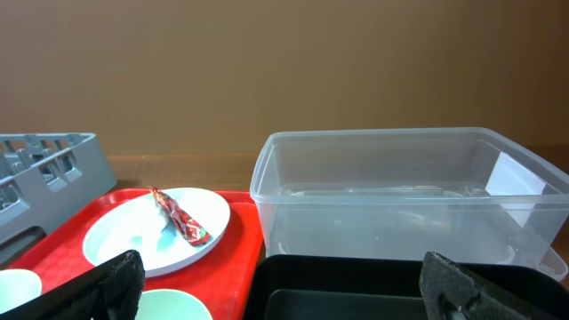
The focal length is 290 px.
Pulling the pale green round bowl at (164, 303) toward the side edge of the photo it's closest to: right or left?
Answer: left
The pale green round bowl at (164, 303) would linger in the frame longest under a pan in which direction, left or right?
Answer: left
